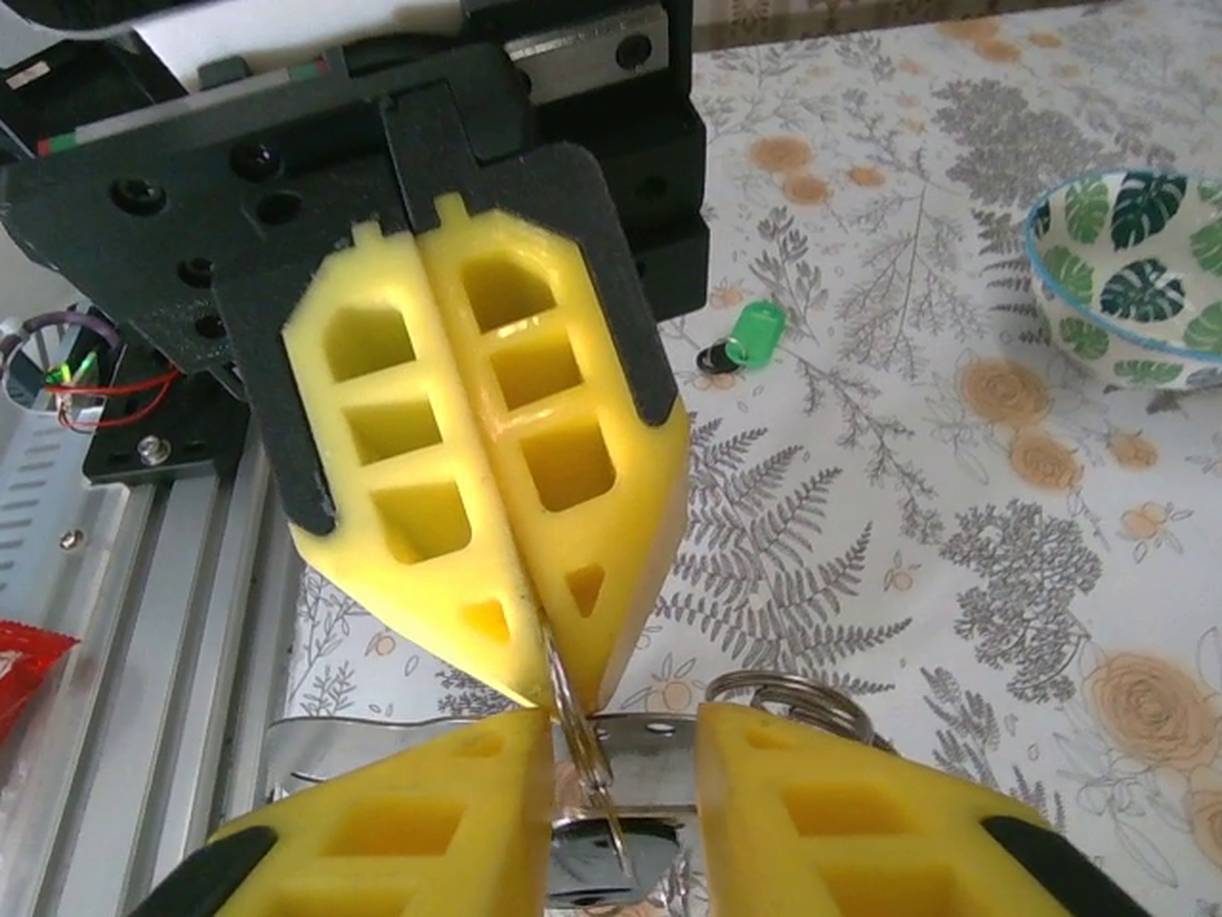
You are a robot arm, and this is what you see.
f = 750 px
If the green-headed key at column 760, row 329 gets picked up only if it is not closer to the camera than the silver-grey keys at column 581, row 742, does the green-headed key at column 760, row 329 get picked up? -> Yes.
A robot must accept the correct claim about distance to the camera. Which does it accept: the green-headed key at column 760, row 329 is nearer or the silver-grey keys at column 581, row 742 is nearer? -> The silver-grey keys is nearer.
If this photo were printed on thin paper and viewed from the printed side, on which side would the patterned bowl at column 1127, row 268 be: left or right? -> Right.
